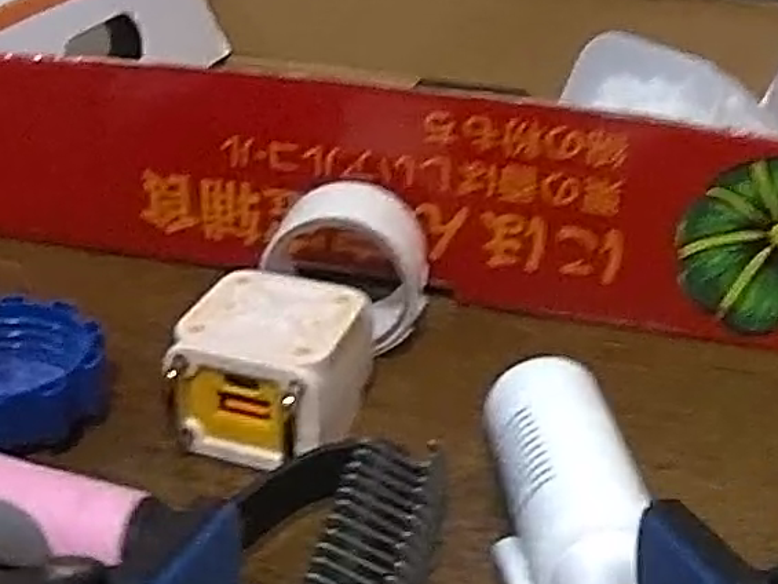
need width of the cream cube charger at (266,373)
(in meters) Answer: Looks like 0.050 meters.
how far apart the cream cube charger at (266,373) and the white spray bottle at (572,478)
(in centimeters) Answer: Looks like 7.4 centimeters.
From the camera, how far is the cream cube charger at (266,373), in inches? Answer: I'd say 9.2 inches.
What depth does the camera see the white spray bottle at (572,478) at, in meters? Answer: The white spray bottle at (572,478) sits about 0.210 meters away.
